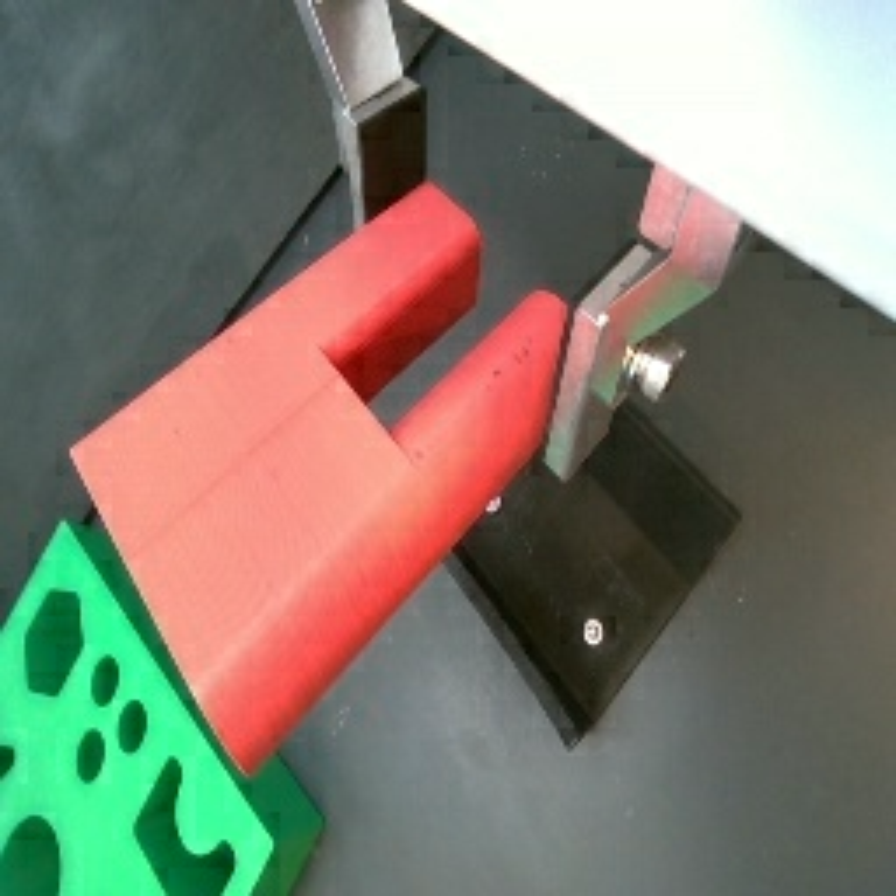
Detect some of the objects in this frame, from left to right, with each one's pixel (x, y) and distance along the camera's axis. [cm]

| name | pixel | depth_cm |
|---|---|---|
| green block with holes | [113, 782] | 30.7 |
| black plastic tray | [582, 575] | 28.8 |

